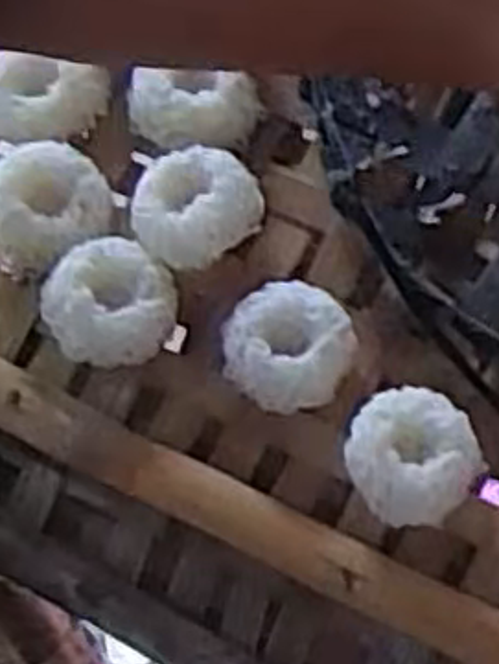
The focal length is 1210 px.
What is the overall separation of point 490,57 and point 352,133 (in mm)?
126

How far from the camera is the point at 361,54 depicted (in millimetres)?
410

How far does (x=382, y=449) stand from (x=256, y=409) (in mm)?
64

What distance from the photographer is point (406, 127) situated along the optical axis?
0.53 meters

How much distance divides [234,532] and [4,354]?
128 mm

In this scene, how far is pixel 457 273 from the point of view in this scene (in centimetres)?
50.2

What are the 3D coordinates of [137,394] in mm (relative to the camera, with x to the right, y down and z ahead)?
(-46, 26, 509)

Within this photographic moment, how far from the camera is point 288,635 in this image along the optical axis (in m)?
0.49

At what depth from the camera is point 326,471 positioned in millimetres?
490

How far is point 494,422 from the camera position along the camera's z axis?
49.7 centimetres

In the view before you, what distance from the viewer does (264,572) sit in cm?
49.7

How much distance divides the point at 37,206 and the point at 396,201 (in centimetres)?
14.9

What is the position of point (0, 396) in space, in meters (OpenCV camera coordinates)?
(-0.101, 0.027, 0.506)

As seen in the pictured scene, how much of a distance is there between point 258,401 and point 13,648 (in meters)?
0.15

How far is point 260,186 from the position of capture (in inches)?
20.65

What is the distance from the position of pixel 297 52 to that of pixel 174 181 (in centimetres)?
10.8

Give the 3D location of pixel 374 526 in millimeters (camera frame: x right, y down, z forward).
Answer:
(50, 79, 482)

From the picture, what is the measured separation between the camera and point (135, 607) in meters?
0.48
